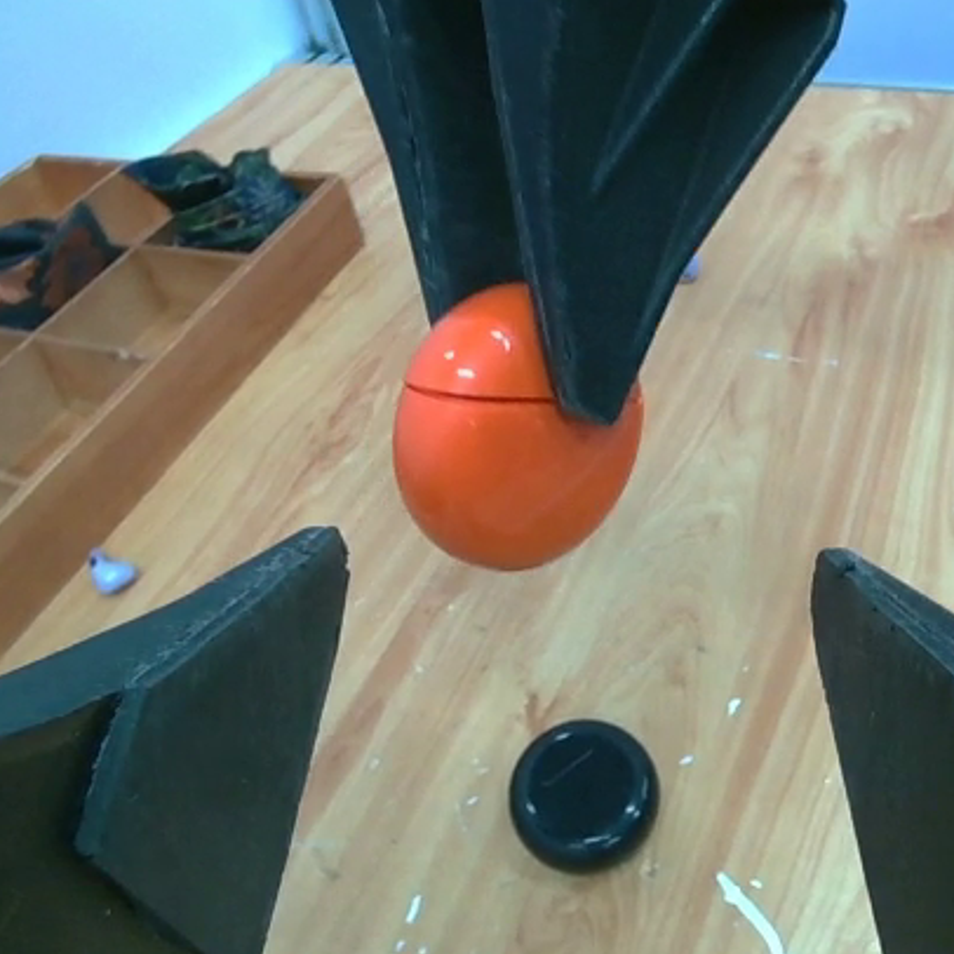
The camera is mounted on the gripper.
How far laterally do the gripper fingers have to travel to be aligned with the black puck? Give it in millimetres.
=> 3 right
depth from camera for the black puck
Give it in millimetres. Digits only.
=> 291
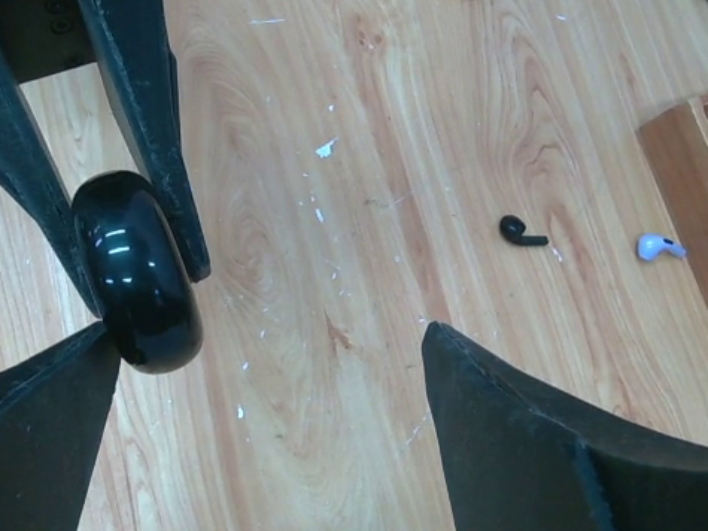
How far laterally do the gripper fingers have to travel to be aligned with the white earbud @ (652, 243)? Give it in millimetres.
=> 229 right
depth from camera for the white earbud @ (652, 243)
Give it in millimetres. Digits only.
=> 358
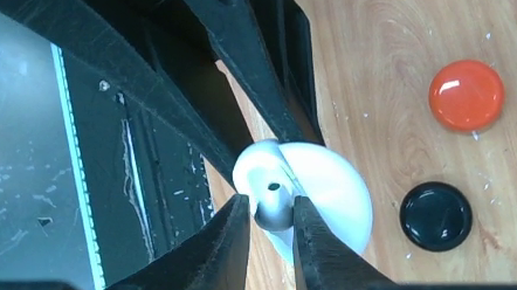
How far laterally do the gripper fingers have to travel to be aligned with the orange-red puck @ (466, 92)? Give it in millimetres.
=> 125 right
depth from camera for the orange-red puck @ (466, 92)
Give it in millimetres. Digits only.
=> 307
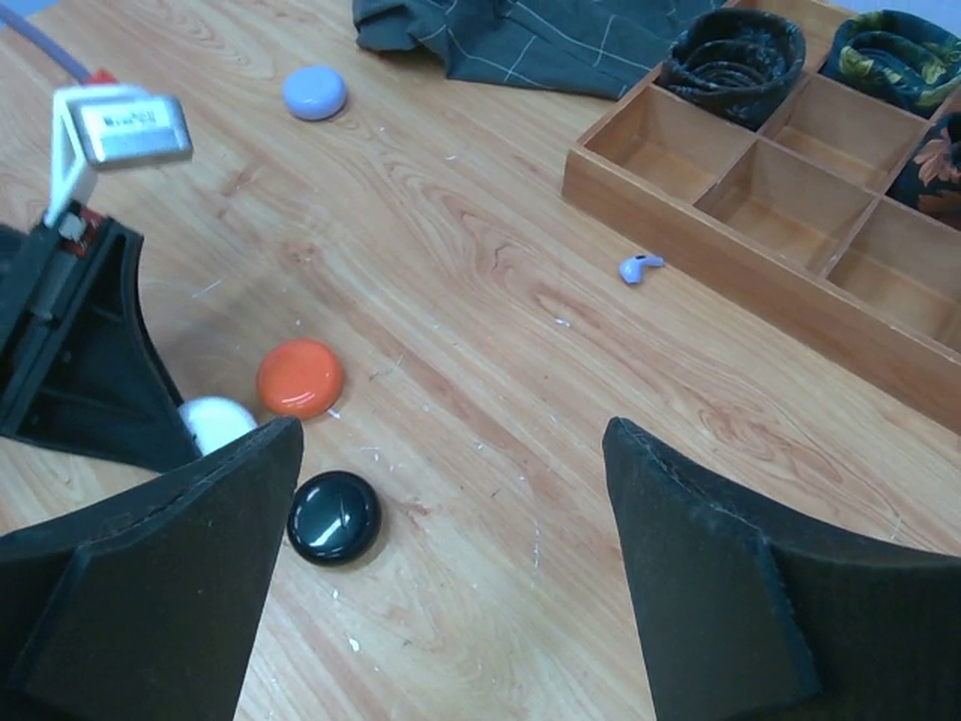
How far laterally do the gripper fingers have to travel to be aligned with the earbud @ (632, 269)? Give it in millimetres.
=> 108 right
depth from camera for the wooden tray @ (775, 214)
Give it in millimetres. Digits only.
=> 409
